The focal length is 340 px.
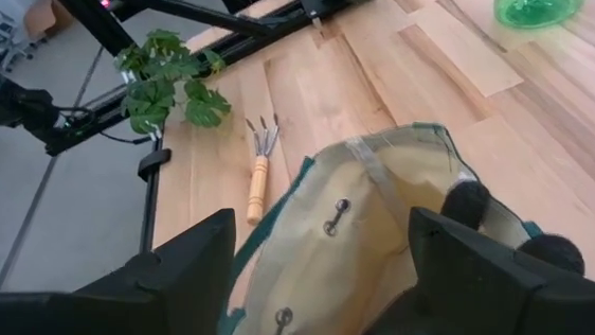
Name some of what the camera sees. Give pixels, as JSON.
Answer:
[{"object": "cream wall", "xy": [358, 246]}]

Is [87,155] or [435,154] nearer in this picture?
[435,154]

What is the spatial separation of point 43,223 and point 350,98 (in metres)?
2.373

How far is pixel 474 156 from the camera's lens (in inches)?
13.04

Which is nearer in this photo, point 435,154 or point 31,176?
point 435,154

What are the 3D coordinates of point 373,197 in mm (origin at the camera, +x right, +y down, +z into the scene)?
(44, 18, 202)

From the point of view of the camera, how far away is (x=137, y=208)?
180.8 cm

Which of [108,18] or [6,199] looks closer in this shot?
[108,18]

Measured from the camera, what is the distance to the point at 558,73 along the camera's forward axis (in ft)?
1.139

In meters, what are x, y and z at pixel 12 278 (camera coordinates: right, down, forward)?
(-1.609, 0.624, 1.898)

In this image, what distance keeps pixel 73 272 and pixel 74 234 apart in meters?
0.271

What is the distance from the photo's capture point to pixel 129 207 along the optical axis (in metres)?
1.844

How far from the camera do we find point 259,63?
0.581m

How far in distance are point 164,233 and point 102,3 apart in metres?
0.371

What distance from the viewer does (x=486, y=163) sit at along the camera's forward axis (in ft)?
1.059

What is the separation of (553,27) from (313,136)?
0.965ft

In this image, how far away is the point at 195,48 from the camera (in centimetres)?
68.1

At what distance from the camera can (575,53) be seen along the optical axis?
353 millimetres
